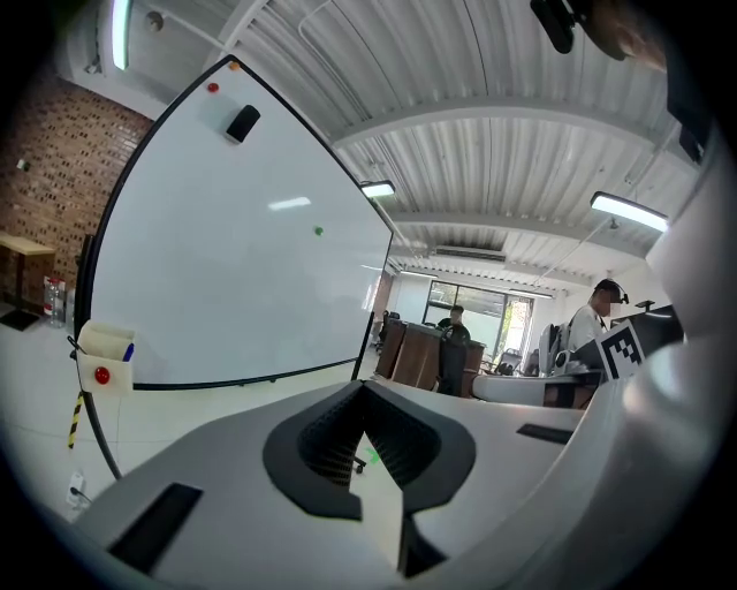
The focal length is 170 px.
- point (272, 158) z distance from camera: 40.9 cm
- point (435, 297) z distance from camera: 440.5 cm
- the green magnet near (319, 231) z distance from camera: 64.6 cm
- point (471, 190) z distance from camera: 188.9 cm
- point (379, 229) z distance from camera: 103.0 cm
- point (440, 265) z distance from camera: 403.2 cm
